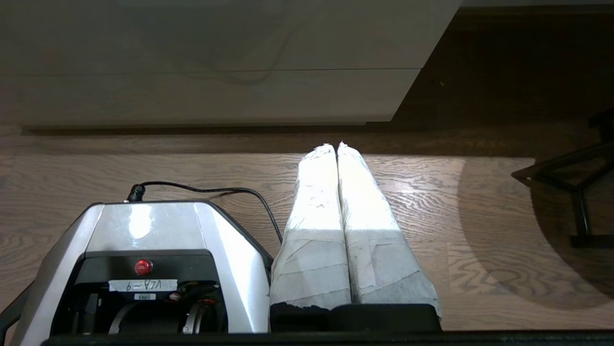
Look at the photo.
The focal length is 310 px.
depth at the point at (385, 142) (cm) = 85
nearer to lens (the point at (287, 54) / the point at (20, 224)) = point at (287, 54)
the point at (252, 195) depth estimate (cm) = 85
